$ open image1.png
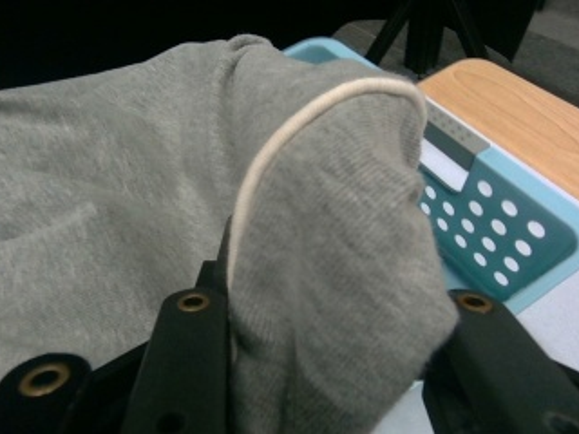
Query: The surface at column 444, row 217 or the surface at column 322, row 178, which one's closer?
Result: surface at column 322, row 178
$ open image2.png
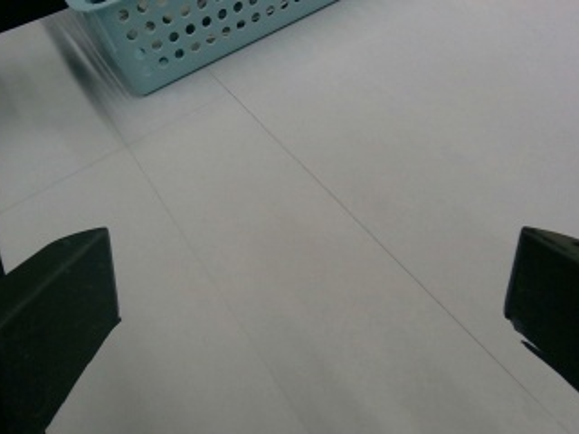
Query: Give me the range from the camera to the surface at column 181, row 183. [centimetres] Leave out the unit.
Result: 27
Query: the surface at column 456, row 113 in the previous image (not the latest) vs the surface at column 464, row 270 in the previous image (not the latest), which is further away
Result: surface at column 456, row 113 in the previous image (not the latest)
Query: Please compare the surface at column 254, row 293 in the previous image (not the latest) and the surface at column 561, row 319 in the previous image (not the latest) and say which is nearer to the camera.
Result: surface at column 254, row 293 in the previous image (not the latest)
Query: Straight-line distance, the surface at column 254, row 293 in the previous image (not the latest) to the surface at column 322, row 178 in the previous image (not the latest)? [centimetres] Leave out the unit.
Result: 3
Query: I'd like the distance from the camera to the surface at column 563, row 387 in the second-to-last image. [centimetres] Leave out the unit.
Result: 6
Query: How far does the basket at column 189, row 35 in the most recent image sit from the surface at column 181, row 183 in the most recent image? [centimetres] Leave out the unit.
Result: 13
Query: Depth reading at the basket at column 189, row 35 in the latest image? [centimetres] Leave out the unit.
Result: 31
